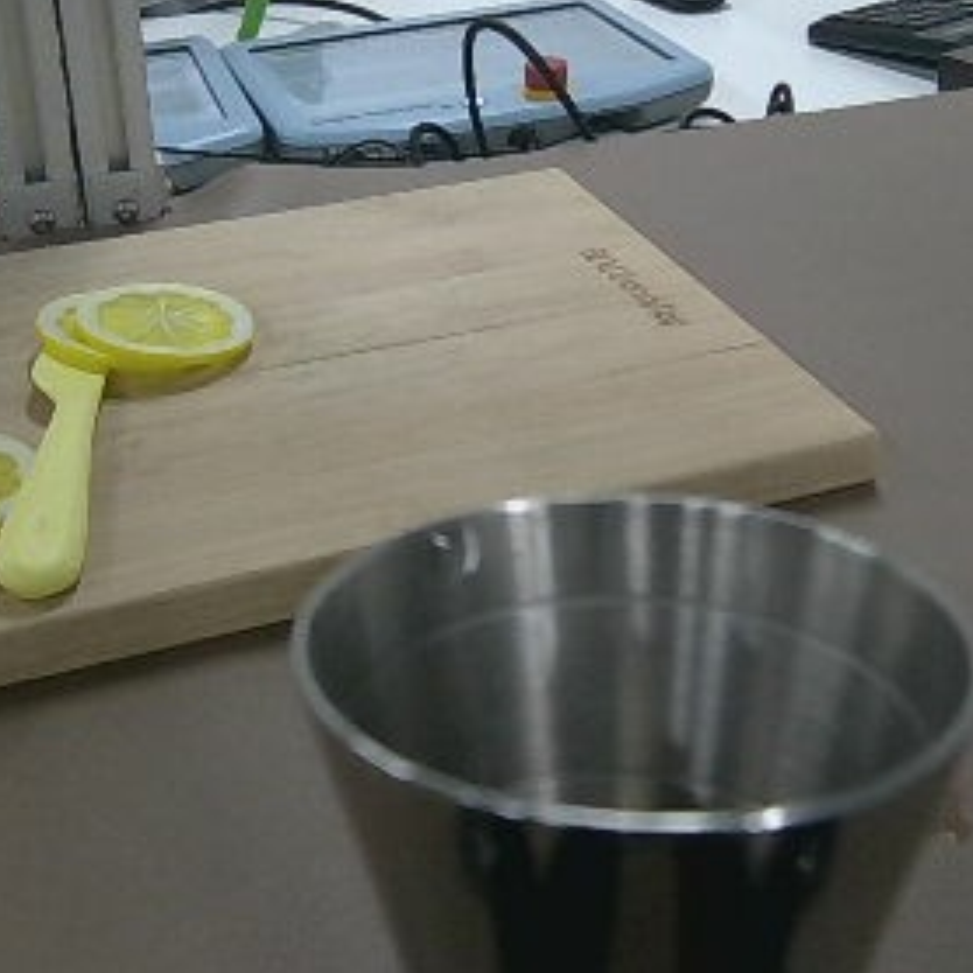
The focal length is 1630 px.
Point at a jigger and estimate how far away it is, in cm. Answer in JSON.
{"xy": [642, 740], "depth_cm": 13.9}
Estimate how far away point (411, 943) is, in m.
0.115
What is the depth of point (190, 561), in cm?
41.9
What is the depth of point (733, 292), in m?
0.600
